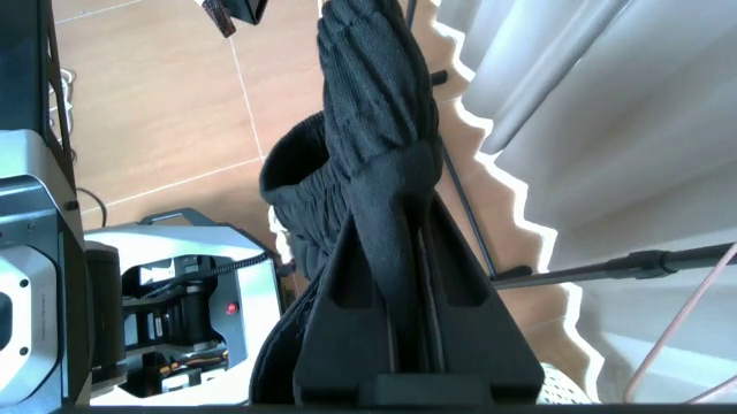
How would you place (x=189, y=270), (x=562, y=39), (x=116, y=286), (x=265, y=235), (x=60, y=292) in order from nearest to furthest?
(x=60, y=292) → (x=116, y=286) → (x=562, y=39) → (x=189, y=270) → (x=265, y=235)

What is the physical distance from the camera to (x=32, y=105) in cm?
39.6

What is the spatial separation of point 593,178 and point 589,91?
0.650 ft

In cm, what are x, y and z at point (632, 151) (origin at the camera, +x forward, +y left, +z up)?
(72.0, -53.1, 11.4)

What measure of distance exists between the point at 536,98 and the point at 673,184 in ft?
1.243

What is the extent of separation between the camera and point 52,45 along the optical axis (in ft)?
1.439

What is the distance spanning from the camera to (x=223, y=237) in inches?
40.23

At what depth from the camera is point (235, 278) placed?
3.288 feet

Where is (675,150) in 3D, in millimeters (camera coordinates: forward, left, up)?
(640, -549, 104)

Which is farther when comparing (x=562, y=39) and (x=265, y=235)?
(x=265, y=235)

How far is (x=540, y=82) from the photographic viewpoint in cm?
90.9

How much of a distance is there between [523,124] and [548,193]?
21.5 centimetres

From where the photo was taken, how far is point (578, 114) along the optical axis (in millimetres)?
863

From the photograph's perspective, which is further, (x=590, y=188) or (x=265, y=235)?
(x=265, y=235)

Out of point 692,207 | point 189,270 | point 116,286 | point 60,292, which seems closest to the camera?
point 60,292

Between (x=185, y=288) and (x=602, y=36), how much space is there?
1.155m

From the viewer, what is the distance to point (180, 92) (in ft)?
4.589

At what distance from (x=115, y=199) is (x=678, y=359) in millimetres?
1654

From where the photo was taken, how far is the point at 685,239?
2.106 ft

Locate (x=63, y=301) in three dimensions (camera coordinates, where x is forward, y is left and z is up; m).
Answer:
(0.365, 0.296, -0.092)

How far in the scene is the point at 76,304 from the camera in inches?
15.05

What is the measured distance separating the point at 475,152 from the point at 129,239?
1132 millimetres
